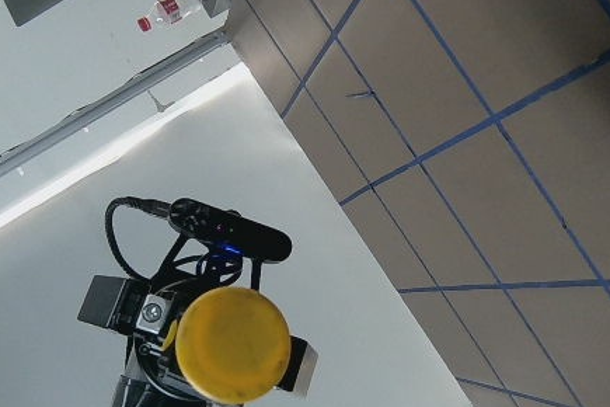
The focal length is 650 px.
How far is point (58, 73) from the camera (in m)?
2.475
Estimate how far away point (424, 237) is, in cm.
118.9
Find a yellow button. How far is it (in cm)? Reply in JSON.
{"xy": [232, 331], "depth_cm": 23.2}
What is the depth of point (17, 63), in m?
2.453
